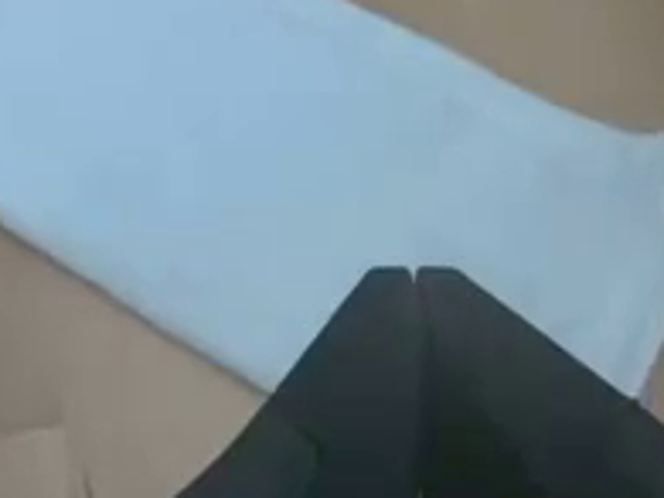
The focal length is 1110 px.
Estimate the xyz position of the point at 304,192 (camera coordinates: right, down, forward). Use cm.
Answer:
(-0.8, -1.7, 32.2)

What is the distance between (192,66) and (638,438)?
11.21 inches

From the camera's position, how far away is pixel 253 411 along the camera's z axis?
0.30 metres

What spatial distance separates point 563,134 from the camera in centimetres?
32.4

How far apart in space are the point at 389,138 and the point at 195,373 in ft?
0.29

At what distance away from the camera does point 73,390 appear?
30.6cm

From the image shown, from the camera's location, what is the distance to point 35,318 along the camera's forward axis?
0.32 metres

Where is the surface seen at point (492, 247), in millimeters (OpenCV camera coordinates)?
(44, -1, 312)

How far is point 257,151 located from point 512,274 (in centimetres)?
8.3

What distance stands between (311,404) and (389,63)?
27.1cm

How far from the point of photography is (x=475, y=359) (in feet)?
0.28

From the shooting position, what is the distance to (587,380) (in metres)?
0.08

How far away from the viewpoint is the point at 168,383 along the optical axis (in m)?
0.31

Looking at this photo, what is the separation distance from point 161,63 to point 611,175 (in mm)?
141

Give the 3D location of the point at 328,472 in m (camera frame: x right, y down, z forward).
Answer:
(0.000, 0.013, 0.068)

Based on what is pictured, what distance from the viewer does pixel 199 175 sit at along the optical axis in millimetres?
326

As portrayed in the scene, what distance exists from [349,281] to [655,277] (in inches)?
3.28

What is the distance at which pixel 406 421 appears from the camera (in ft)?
0.25
